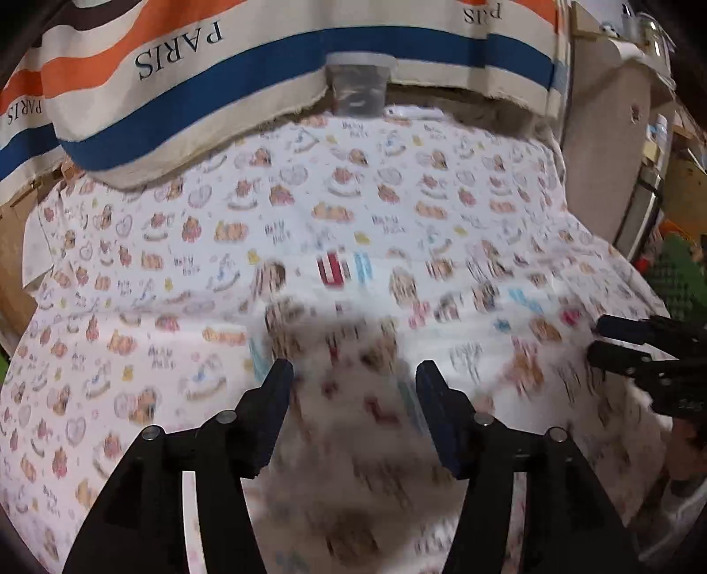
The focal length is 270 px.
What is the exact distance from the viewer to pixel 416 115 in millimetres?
365

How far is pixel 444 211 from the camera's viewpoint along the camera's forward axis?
0.33 m

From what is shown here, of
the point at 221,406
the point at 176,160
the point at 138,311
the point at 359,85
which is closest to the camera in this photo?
the point at 221,406

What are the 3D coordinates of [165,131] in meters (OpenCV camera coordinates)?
(-0.228, -0.199, 0.226)

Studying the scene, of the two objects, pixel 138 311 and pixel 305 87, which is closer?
pixel 138 311

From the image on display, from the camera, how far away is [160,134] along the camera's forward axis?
0.22 m

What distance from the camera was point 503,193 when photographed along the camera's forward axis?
365mm

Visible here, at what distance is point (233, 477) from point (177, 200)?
35.0 cm

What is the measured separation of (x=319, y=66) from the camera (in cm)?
27.4

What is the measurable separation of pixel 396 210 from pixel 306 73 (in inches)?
8.95

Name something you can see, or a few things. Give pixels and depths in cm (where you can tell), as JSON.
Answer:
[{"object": "pants", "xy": [354, 283], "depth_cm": 20.5}, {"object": "clear plastic cup", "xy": [360, 84]}, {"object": "similar bear-print cloth", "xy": [133, 265], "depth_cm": 28.8}, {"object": "cabinet", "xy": [619, 155]}]

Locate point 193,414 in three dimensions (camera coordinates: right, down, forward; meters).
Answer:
(-0.121, 0.091, 0.166)

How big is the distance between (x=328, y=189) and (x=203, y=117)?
0.19m

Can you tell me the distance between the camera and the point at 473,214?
0.34m

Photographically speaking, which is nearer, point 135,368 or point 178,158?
point 135,368

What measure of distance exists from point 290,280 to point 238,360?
8.1 cm

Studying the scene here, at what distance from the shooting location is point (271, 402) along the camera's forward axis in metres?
0.09

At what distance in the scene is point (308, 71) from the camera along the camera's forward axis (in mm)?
265
